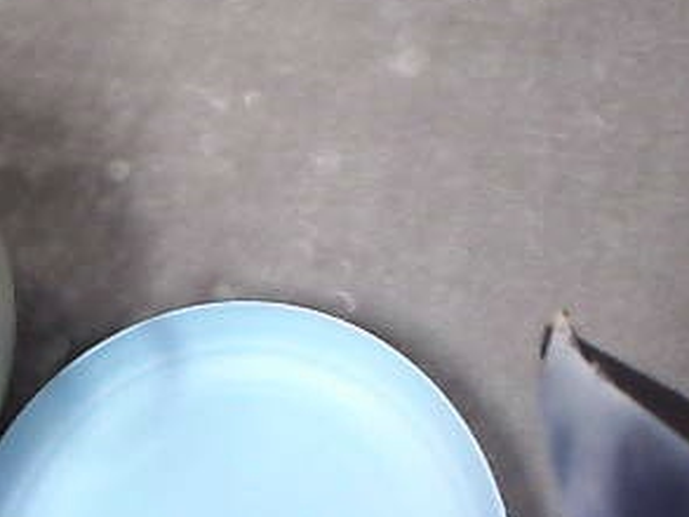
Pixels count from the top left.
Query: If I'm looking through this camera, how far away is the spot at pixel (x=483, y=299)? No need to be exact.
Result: Roughly 43 cm.
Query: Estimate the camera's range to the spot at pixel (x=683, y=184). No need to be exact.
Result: Roughly 44 cm.
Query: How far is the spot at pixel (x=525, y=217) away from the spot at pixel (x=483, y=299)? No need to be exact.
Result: Roughly 4 cm.
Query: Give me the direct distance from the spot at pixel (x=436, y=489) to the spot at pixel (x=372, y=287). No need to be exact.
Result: Roughly 9 cm.
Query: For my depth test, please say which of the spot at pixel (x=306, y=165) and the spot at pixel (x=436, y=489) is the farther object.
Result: The spot at pixel (x=306, y=165).
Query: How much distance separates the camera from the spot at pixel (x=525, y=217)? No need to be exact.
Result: Roughly 44 cm.
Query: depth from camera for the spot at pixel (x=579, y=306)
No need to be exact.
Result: Roughly 42 cm.
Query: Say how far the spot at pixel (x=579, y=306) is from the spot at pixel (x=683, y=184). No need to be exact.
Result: Roughly 7 cm.
